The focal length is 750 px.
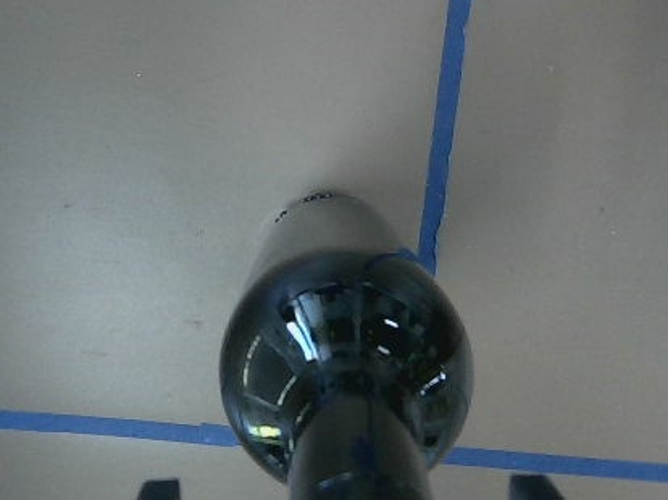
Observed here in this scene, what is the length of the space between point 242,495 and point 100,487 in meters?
0.074

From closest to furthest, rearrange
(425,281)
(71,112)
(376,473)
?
(376,473) < (425,281) < (71,112)

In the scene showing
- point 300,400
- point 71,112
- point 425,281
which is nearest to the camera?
point 300,400

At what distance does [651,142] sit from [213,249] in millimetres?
210

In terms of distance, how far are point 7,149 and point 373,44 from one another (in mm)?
178

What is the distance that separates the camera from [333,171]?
350 millimetres

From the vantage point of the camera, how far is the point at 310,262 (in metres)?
0.206

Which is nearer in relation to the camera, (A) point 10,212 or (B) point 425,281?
(B) point 425,281

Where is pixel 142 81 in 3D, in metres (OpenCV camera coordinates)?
(-0.088, -0.078, 0.339)

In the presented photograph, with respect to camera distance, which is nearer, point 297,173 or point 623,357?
point 297,173

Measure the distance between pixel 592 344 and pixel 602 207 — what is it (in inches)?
2.68

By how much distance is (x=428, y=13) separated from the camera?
336 mm

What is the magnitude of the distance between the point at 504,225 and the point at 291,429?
8.36 inches

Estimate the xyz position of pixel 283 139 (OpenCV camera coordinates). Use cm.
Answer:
(-2.4, -5.2, 34.6)

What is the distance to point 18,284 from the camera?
35.8 centimetres

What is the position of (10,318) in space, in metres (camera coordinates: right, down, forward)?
(-0.160, 0.034, 0.361)

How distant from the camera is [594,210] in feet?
1.176

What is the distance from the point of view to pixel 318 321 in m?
0.190

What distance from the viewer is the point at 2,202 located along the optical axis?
0.349m

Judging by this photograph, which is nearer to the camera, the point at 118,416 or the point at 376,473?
the point at 376,473

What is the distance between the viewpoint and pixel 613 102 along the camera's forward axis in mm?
348

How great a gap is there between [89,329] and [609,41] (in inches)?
11.03

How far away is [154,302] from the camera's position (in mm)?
362
